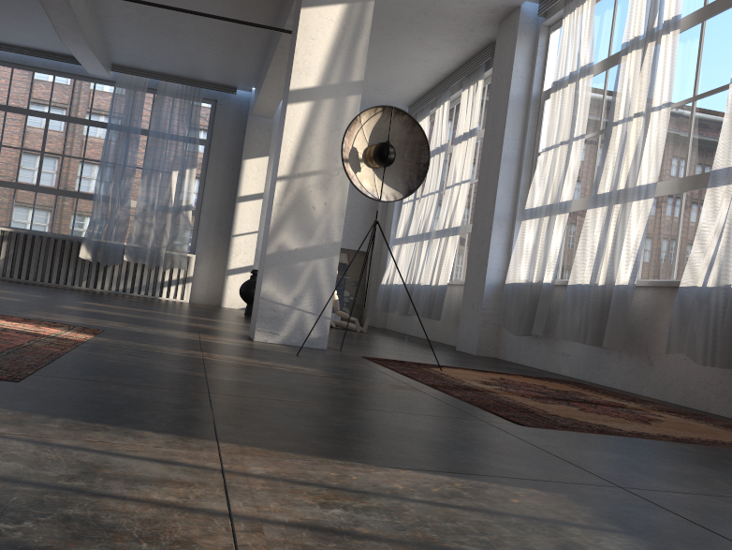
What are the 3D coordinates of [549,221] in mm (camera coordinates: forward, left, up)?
(8066, -1802, 523)

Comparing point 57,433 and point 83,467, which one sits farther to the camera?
point 57,433

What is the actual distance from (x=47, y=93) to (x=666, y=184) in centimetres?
1171

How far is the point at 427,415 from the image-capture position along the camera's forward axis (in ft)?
10.9

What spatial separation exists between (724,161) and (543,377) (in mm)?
2303

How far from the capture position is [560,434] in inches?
129

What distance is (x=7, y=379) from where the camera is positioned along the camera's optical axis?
2.81 meters

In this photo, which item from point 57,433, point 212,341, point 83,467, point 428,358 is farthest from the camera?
point 428,358

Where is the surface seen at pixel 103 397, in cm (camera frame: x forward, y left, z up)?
(269, 84, -39)

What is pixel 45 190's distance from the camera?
14669mm

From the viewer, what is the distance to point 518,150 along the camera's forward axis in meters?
9.26

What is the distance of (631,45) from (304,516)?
6.46 meters

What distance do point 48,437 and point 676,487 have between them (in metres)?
1.72

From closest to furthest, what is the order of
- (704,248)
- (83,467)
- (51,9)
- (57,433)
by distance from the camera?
(83,467) → (57,433) → (704,248) → (51,9)

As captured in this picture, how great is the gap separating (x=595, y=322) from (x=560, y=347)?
1.13 metres

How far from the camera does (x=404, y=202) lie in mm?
14258

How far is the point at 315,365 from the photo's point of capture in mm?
4982

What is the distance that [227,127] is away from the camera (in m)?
15.4

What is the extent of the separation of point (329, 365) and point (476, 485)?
3.10 m

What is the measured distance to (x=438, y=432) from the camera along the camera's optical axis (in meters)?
2.89

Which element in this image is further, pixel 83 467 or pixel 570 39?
pixel 570 39

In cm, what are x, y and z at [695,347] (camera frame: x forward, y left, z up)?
(518, -208, -46)

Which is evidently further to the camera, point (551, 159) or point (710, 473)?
point (551, 159)
